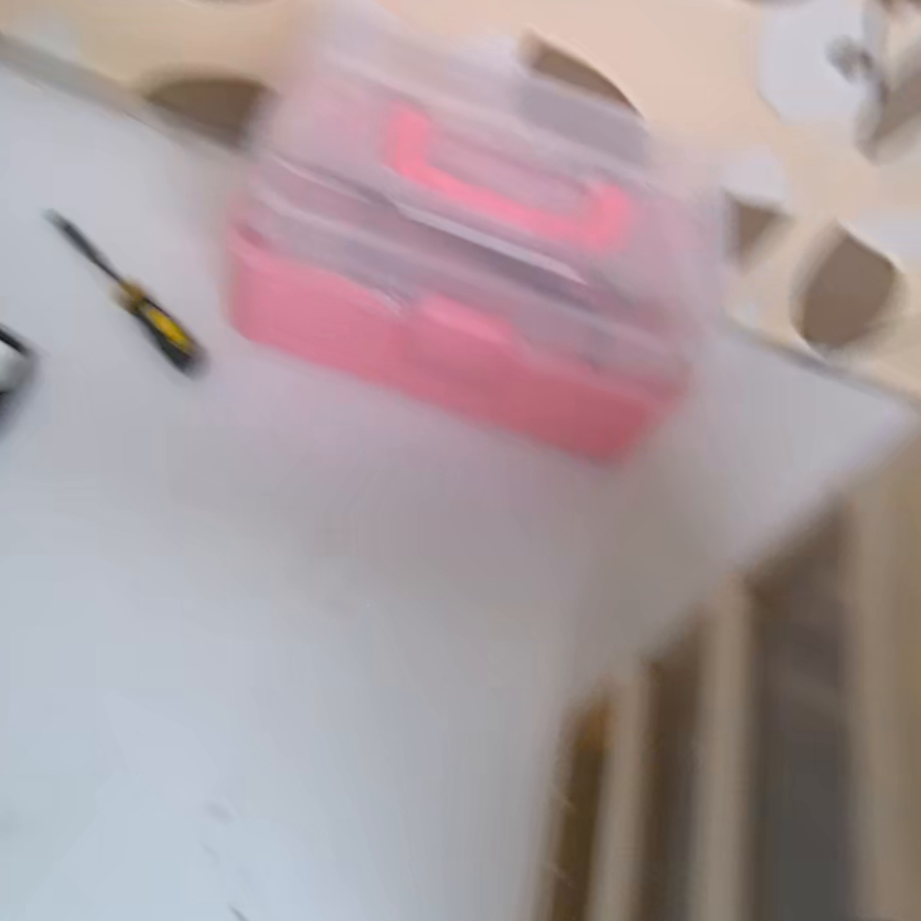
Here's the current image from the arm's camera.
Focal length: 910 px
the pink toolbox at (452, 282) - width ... 10 in.
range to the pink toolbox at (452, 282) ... 19 in.
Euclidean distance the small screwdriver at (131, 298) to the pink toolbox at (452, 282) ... 7 in.
